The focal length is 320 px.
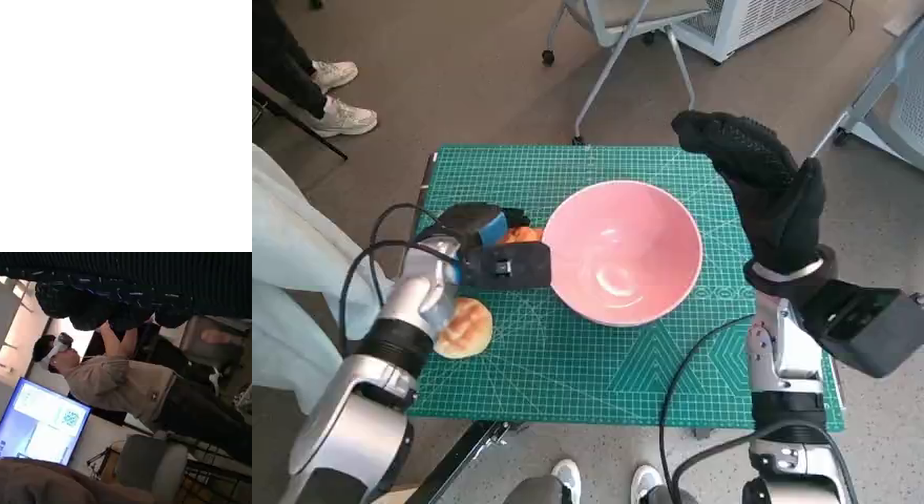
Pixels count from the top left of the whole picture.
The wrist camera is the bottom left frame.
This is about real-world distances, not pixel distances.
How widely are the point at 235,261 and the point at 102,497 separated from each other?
2.326 feet

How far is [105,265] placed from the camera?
7.2cm

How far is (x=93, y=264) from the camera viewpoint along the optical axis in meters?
0.072

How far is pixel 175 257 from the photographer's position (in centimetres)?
6.6

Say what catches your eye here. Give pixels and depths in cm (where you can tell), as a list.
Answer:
- monitor (41, 424)
- person (112, 380): 135.8 cm

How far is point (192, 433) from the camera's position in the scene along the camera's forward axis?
1478mm

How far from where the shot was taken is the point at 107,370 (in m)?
1.351

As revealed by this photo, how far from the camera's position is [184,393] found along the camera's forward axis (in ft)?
4.671

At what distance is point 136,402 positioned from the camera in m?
1.410

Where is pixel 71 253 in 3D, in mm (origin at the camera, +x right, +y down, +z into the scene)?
(-13, -29, 72)

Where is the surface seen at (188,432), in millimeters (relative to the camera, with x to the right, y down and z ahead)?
(272, 236, 1469)

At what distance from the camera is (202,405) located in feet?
4.705
